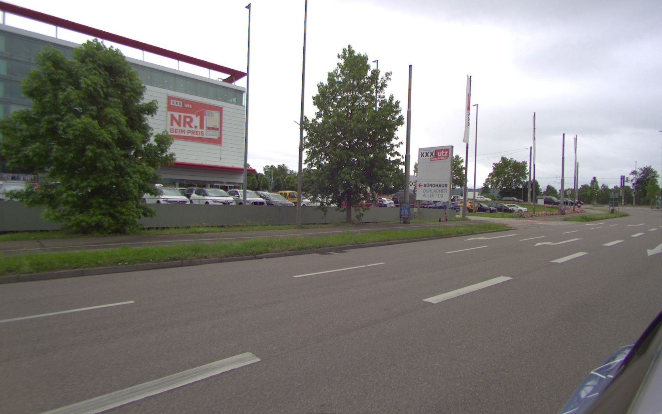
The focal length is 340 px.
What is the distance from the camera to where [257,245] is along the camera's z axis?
415 inches

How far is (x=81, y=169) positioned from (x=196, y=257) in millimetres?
7431

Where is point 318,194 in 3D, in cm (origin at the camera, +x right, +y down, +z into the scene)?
(-50, -47, 1972)

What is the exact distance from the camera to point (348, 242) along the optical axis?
40.9 ft

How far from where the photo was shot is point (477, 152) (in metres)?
43.2

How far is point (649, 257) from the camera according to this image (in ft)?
31.7

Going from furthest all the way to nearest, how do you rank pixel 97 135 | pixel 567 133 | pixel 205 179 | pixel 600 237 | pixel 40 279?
1. pixel 205 179
2. pixel 567 133
3. pixel 600 237
4. pixel 97 135
5. pixel 40 279

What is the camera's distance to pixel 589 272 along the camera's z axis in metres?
7.54

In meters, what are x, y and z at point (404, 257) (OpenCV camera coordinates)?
(2.25, 1.52, 9.88)

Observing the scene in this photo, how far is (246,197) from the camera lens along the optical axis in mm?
22773

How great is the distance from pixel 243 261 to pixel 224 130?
71881mm

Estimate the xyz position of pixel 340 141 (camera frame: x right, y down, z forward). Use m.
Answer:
(0.72, -3.14, 18.26)

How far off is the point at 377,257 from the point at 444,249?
3.05 meters

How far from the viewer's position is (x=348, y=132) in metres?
18.0

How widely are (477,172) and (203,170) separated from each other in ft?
178

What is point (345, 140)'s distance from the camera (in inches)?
738

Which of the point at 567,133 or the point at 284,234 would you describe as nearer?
the point at 284,234

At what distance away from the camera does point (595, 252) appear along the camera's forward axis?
10847 millimetres

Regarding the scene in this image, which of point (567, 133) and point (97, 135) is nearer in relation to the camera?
point (97, 135)

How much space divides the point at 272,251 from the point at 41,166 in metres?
8.08

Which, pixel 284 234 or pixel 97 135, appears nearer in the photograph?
pixel 97 135

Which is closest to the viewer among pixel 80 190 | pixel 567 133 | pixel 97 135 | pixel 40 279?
pixel 40 279

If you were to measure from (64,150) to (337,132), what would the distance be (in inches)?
475
